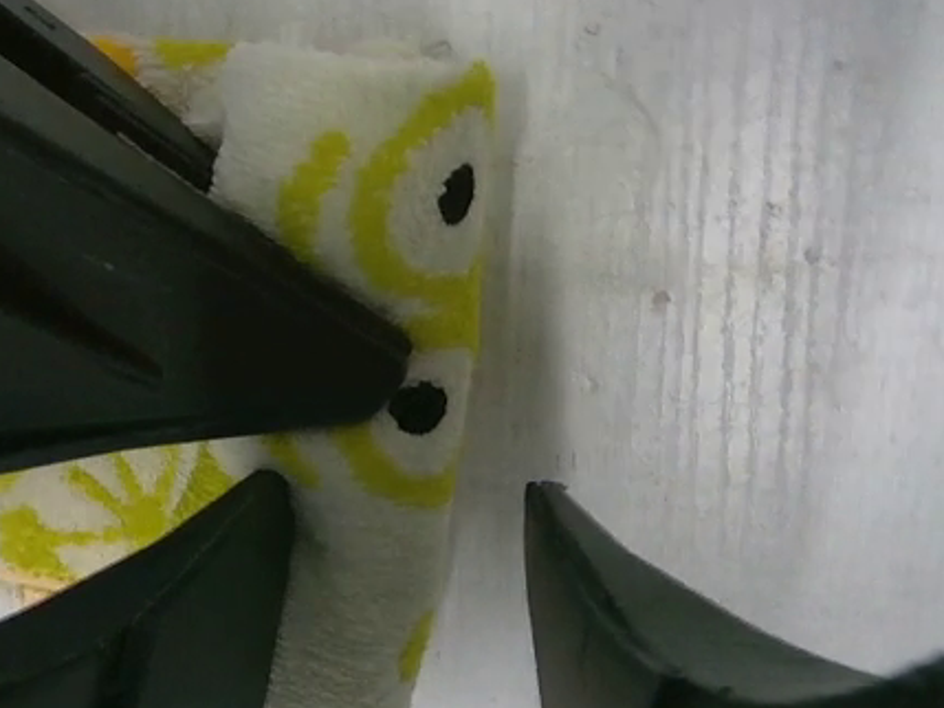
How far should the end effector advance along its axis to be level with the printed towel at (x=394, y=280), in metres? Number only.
0.02
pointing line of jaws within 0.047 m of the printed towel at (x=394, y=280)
yep
